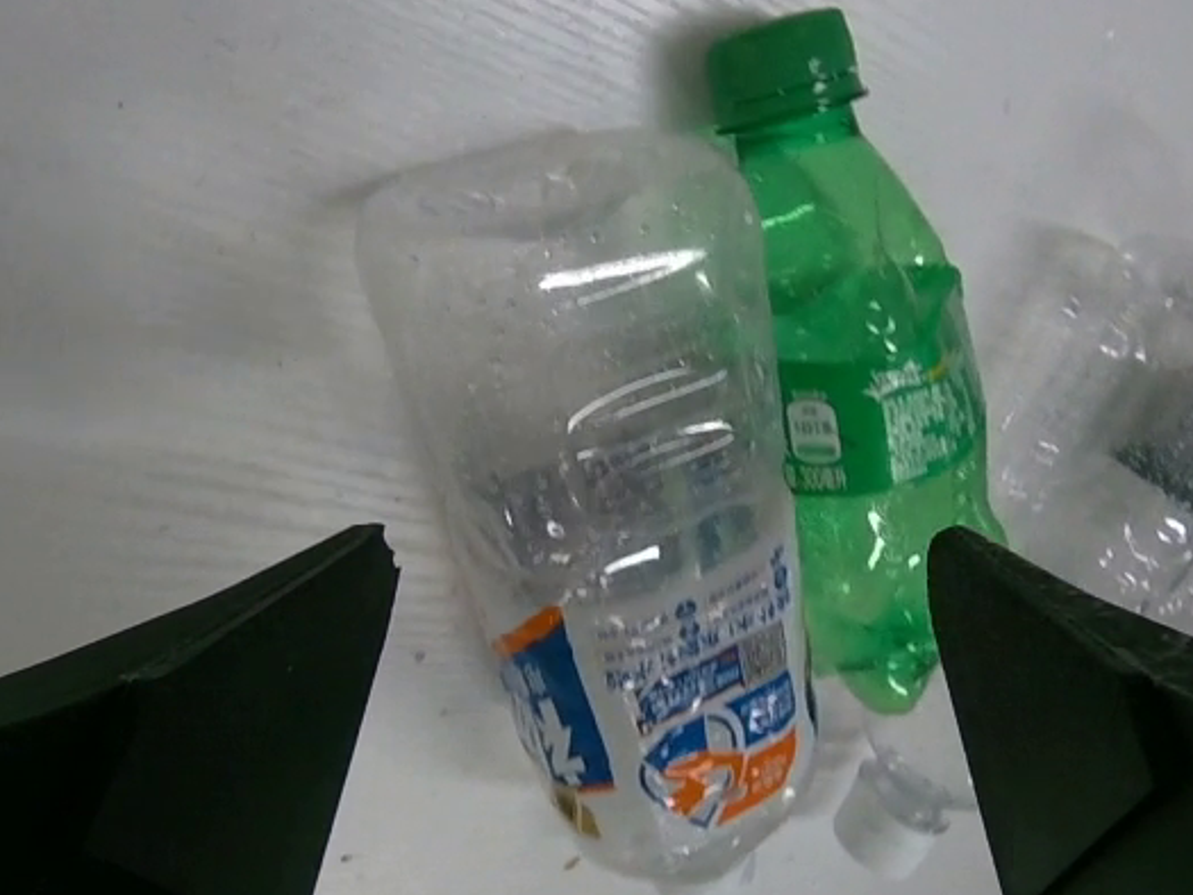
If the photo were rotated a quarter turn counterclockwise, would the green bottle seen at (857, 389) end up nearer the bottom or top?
top
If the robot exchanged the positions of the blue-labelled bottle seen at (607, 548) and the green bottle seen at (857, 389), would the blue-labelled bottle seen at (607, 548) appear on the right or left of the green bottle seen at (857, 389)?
right
